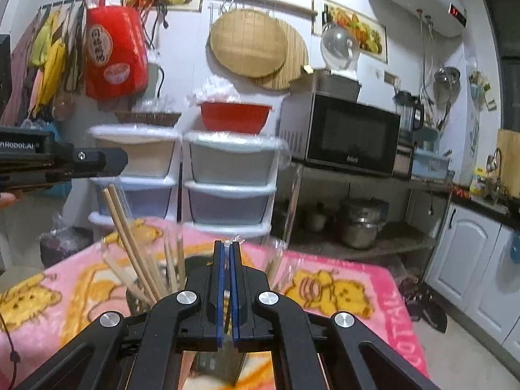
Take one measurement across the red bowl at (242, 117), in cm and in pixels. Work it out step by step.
True size ≈ 24.1 cm
Opposite edges: (201, 114), (266, 120)
Size in pixels = √((266 - 201)² + (120 - 114)²) = 65 px
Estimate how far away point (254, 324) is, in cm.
7.3
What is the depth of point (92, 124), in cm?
100.9
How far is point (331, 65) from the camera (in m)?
1.114
